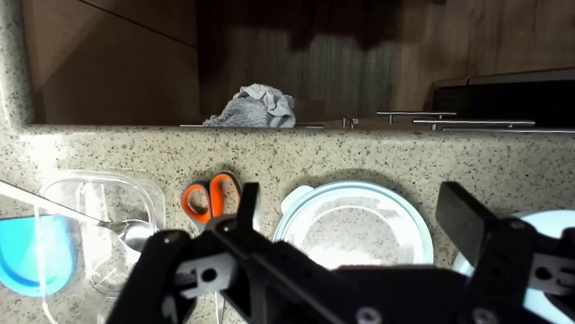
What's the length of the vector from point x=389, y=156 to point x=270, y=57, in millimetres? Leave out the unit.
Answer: 898
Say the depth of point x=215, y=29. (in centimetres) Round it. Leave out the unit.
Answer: 116
